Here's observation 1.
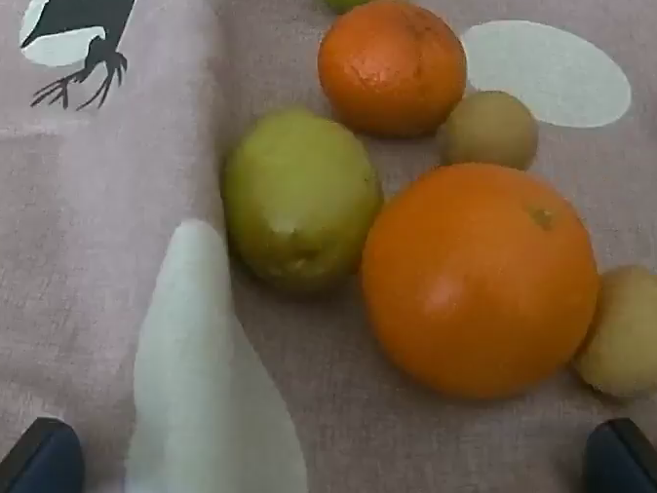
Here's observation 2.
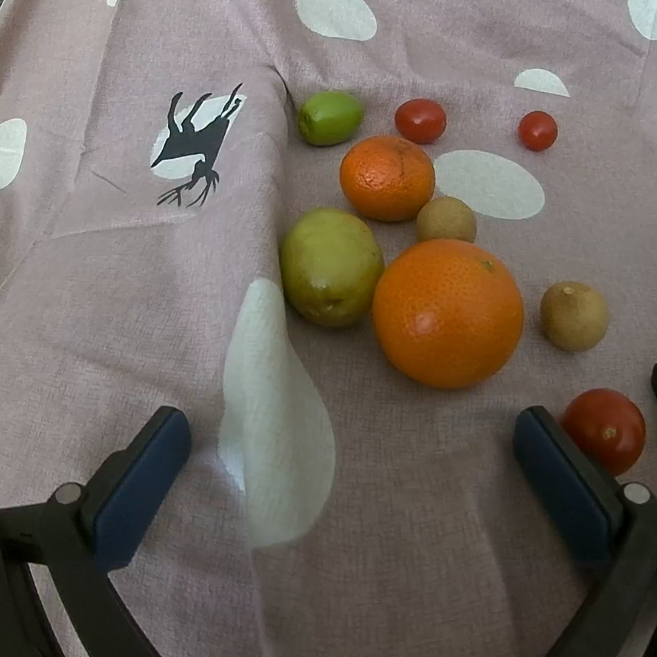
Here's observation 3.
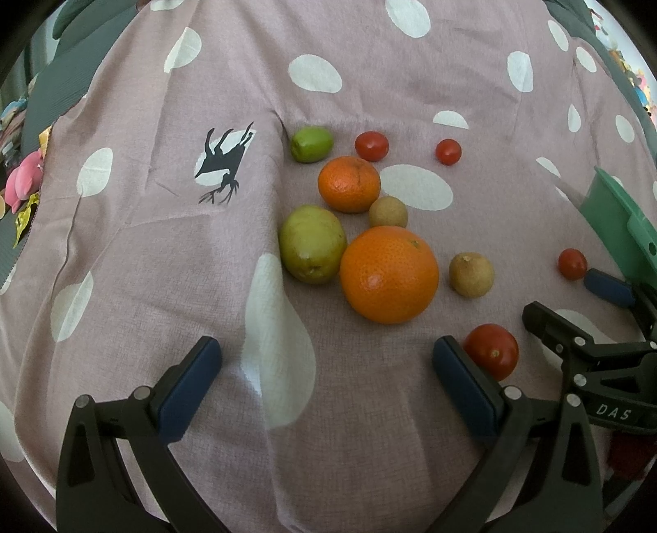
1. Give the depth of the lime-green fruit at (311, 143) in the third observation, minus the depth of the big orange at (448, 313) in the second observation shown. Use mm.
102 mm.
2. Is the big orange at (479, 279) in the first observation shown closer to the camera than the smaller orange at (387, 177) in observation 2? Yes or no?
Yes.
